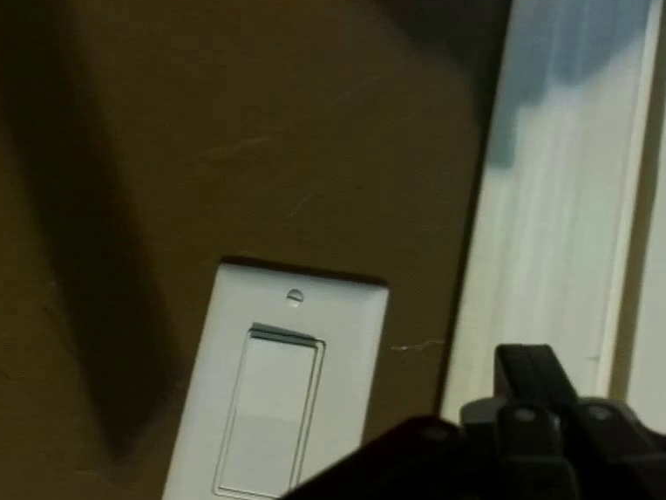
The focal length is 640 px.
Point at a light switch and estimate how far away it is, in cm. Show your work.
Location: (278, 372)
Endpoints: (252, 499), (286, 334)
Size in pixels = sqrt((286 - 252)^2 + (499 - 334)^2) = 168 px
Physical size: about 6.8 cm
Depth = focal length * physical size / size in pixels = 640 * 6.8 / 168 = 25.9 cm
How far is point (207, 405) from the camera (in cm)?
26.6
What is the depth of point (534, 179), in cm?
26.7
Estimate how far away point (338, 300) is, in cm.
27.0
